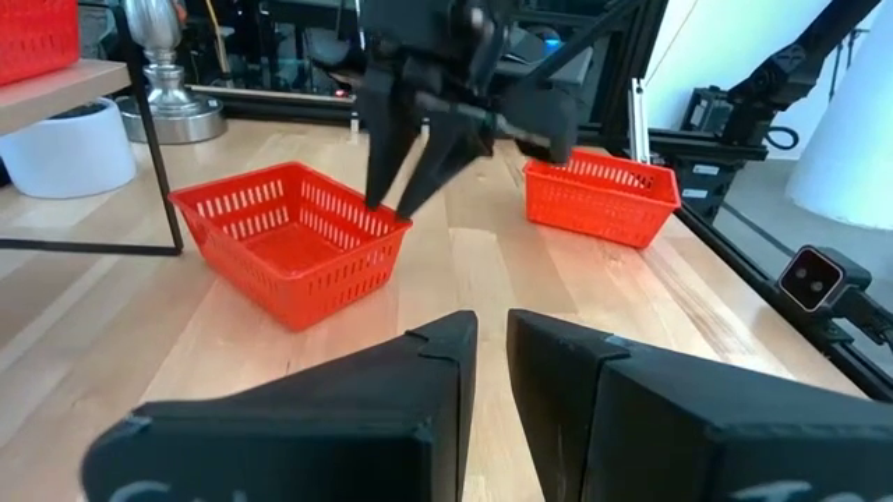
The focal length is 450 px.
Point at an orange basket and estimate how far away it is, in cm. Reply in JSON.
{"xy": [289, 236], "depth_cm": 40.9}
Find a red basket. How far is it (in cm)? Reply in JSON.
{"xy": [42, 50], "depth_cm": 24.7}
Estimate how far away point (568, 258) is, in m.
0.44
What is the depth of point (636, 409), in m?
0.05
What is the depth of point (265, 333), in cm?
30.4
